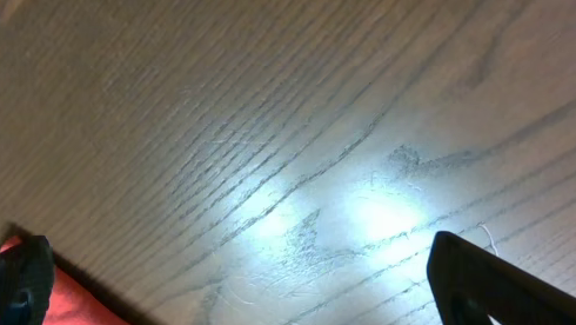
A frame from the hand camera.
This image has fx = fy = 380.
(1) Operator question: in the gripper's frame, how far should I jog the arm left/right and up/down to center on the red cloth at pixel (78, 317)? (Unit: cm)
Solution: Left: 10.1 cm, down: 13.8 cm.
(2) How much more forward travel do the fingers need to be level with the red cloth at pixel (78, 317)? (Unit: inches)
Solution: 3.7 in.
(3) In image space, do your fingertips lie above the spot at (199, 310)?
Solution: Yes.
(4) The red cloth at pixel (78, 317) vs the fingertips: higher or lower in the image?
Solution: Lower.
